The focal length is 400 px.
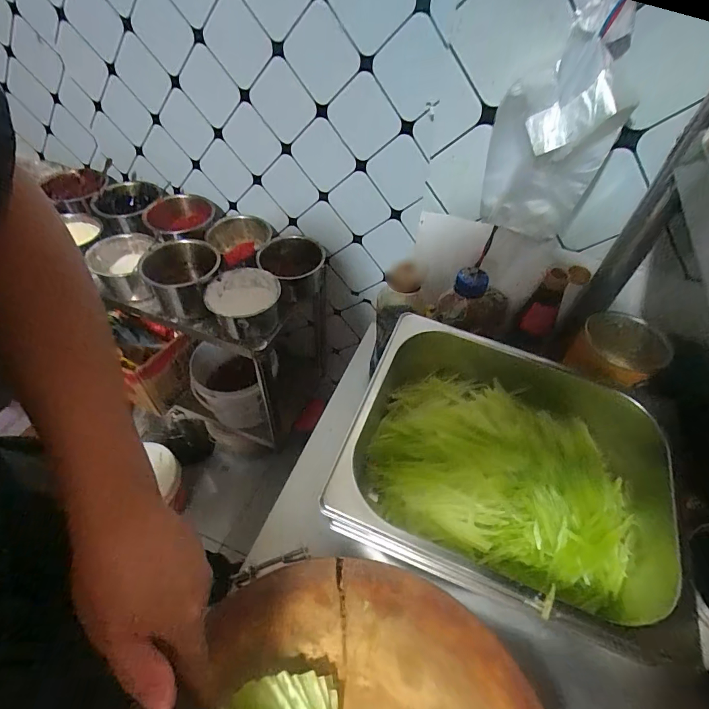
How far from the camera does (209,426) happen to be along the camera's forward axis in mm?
1279

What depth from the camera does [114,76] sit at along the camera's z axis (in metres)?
0.797

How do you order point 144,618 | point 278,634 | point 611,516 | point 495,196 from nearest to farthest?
point 144,618
point 278,634
point 611,516
point 495,196

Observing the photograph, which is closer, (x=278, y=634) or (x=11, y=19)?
(x=278, y=634)

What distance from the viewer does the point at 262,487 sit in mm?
1369

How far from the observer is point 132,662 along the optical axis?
0.249 m

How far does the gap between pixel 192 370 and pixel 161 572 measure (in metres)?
0.799

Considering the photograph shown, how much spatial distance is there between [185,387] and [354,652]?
871 millimetres

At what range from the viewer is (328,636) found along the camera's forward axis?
0.371m

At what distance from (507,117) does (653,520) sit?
0.457 metres

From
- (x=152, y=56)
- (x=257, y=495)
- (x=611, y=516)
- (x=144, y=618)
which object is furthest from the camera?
(x=257, y=495)

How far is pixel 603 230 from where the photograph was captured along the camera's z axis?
0.532 metres

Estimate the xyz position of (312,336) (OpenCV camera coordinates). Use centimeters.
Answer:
(-11.5, -4.9, 108.7)

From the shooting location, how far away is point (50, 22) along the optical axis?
768mm

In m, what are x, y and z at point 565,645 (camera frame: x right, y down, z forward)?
(0.238, 0.328, 0.449)

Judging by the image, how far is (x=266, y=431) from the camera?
101.0 centimetres

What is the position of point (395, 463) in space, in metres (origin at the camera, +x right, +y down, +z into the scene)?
(0.046, 0.121, 0.440)

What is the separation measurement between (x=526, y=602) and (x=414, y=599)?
0.113 metres

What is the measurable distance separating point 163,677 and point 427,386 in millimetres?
374

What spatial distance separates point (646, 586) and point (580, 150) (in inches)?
17.24

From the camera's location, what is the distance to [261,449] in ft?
4.340

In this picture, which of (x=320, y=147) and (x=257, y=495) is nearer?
(x=320, y=147)

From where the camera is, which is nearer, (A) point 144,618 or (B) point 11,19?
(A) point 144,618
